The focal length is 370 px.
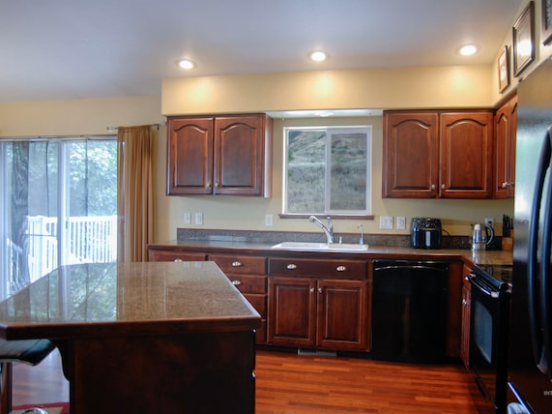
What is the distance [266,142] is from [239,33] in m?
0.95

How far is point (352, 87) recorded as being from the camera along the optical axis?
3132 millimetres

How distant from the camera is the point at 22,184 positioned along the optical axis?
13.8ft

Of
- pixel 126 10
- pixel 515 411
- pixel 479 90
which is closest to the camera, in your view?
pixel 515 411

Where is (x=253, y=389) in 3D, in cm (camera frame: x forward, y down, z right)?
(118, 58, -7)

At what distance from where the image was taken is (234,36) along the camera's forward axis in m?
2.73

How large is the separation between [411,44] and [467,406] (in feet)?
8.10

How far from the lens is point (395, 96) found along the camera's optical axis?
3066mm

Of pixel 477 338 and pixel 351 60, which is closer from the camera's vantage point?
pixel 477 338

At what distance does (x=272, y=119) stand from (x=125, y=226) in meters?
1.81

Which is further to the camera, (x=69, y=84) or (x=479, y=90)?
(x=69, y=84)

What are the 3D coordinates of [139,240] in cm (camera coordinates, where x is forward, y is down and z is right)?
(373, 33, -136)

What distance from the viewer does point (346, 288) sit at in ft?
9.48

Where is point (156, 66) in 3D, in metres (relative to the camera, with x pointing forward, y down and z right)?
(3.25, -1.22, -1.04)

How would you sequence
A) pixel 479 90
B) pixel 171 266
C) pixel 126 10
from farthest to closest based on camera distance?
pixel 479 90 > pixel 126 10 > pixel 171 266

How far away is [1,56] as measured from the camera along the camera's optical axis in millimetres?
3192

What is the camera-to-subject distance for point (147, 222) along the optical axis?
148 inches

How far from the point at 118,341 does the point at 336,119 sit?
9.30ft

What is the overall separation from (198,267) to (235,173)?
1.44m

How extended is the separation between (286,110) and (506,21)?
168cm

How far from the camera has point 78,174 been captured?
159 inches

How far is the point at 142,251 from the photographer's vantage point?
3732 mm

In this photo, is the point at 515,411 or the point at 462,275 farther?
the point at 462,275
